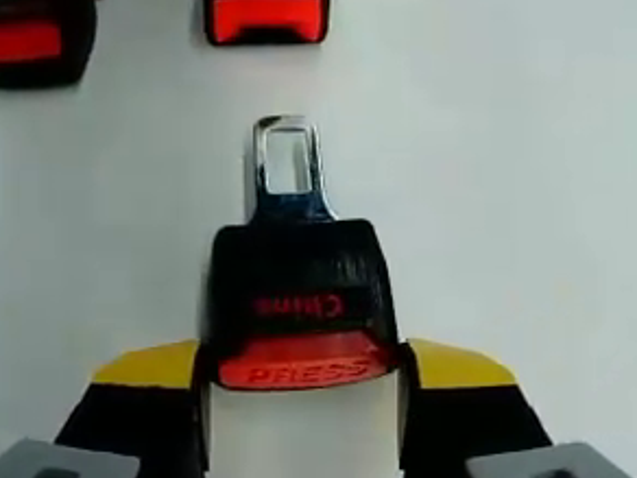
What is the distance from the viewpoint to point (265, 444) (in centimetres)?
12.8

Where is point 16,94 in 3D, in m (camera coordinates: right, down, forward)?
(-0.129, -0.057, 0.160)

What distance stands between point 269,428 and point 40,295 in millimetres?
85

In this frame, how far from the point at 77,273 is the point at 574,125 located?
213mm

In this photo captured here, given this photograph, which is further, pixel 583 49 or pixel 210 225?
pixel 583 49

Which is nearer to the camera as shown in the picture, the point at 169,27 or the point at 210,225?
the point at 210,225

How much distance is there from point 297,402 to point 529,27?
0.212 m

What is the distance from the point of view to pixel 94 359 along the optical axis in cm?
13.0

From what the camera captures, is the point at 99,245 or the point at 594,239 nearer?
the point at 99,245

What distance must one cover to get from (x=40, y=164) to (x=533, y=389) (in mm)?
194

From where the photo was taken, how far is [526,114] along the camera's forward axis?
185 mm

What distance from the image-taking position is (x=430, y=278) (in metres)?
0.153

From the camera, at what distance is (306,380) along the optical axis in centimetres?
12.2

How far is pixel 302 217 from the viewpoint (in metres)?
0.144

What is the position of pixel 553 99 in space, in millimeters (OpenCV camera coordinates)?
(112, -61, 191)

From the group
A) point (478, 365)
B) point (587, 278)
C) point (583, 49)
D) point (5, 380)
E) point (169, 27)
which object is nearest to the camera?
point (478, 365)

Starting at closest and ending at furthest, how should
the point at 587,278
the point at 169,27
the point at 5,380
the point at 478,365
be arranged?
the point at 478,365, the point at 5,380, the point at 587,278, the point at 169,27

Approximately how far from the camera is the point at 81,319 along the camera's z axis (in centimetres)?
13.3

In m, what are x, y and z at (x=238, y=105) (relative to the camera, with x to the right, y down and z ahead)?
(-0.030, -0.051, 0.170)

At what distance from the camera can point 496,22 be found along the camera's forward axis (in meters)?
0.207

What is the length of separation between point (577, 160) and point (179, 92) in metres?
0.171

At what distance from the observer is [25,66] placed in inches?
5.78

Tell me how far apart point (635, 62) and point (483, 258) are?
17.8cm
